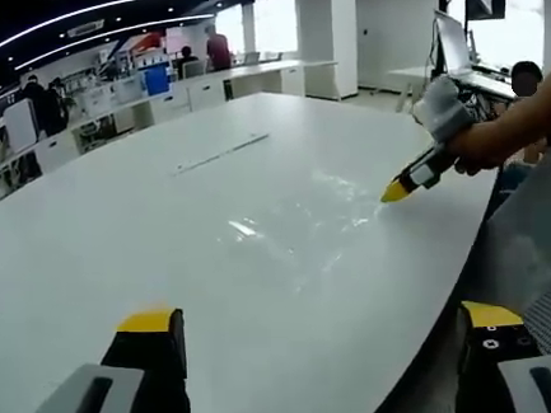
Q1. Determine whether the spot at pixel (253, 256) is positioned at a distance of less than 66 centimetres from the camera.
A1. Yes.

Q2. Determine whether the spot at pixel (351, 250) is positioned at a distance of less than 20 centimetres from the camera.
A2. No.

Q3. Determine whether the spot at pixel (370, 74) is positioned at a distance of less than 800 centimetres from the camera.
A3. Yes.

Q4. Determine whether the spot at pixel (449, 264) is positioned at a distance of less than 50 centimetres from the camera.
A4. Yes.

Q5. Determine whether the spot at pixel (502, 158) is positioned at a distance of less than 19 centimetres from the camera.
A5. No.

Q6. Determine whether the spot at pixel (386, 179) is positioned at a distance of less than 30 centimetres from the camera.
A6. No.

